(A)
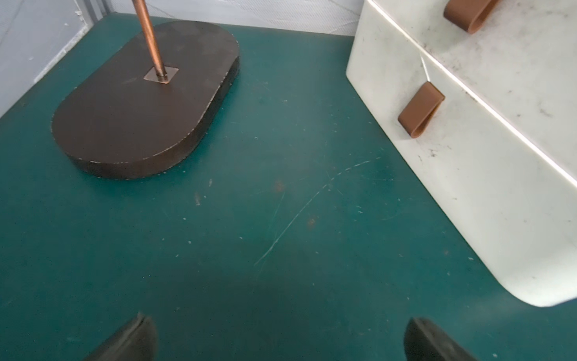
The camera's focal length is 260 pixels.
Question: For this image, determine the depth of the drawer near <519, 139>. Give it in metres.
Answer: Roughly 0.147 m.

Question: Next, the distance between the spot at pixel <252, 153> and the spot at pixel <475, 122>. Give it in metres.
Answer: About 0.160 m.

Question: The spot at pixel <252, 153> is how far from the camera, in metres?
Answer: Its depth is about 0.229 m.

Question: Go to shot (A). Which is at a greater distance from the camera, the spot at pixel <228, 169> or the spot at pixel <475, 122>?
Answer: My answer is the spot at pixel <228, 169>.

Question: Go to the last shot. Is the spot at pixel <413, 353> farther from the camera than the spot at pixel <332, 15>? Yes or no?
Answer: no

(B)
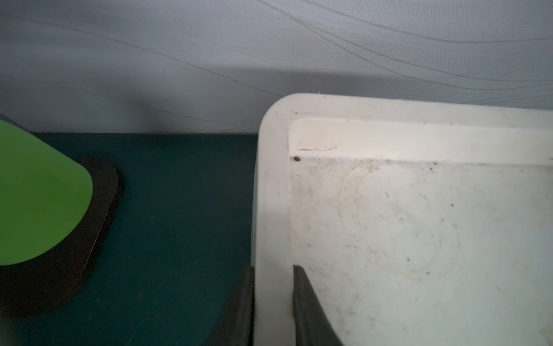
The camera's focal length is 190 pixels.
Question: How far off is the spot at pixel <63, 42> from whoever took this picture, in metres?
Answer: Approximately 0.252 m.

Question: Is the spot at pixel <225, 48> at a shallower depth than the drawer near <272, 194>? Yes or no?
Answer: no

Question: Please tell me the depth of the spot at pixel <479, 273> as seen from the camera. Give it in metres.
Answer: Approximately 0.124 m.

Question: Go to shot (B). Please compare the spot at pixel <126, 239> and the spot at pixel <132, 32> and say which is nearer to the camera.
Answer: The spot at pixel <132, 32>, it seems.

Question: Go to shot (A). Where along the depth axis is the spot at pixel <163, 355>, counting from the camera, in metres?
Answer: Roughly 0.136 m from the viewpoint.

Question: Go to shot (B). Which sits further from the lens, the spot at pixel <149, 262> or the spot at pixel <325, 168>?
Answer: It would be the spot at pixel <149, 262>.

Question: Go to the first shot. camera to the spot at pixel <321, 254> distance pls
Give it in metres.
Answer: 0.178 m from the camera.

